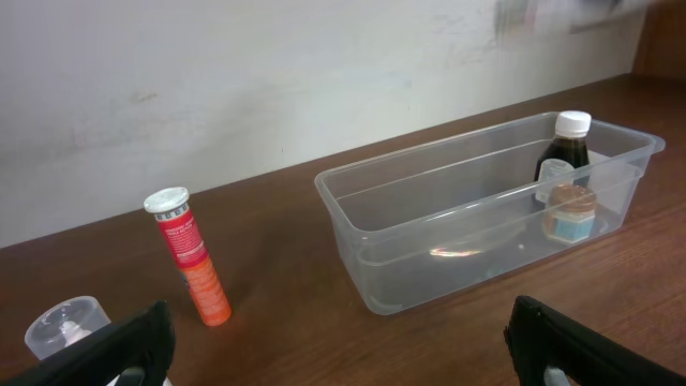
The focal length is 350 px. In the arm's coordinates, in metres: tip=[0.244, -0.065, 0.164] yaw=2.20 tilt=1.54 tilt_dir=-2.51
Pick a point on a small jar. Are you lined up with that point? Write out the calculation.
Small jar: pixel (572, 203)
Going straight down, the gripper lands: below the image
Offset right in the image ~ 0.205 m
Offset up in the image ~ 0.217 m
Image right, in the arm's axes = (cos(yaw), sin(yaw)) = (cos(2.20), sin(2.20)) = (-0.589, 0.808)
Image up, in the arm's axes = (-sin(yaw), cos(yaw)) = (-0.808, -0.589)
Move = offset right * image right + offset up * image up = 0.205 * (-0.589, 0.808) + 0.217 * (-0.808, -0.589) = (-0.296, 0.038) m
Target = tip + move = (0.244, -0.065) + (-0.296, 0.038) = (-0.052, -0.027) m
Length of the move = sqrt((-0.296)**2 + 0.038**2) = 0.298 m
Lined up (within 0.02 m)? 0.298 >= 0.02, so no
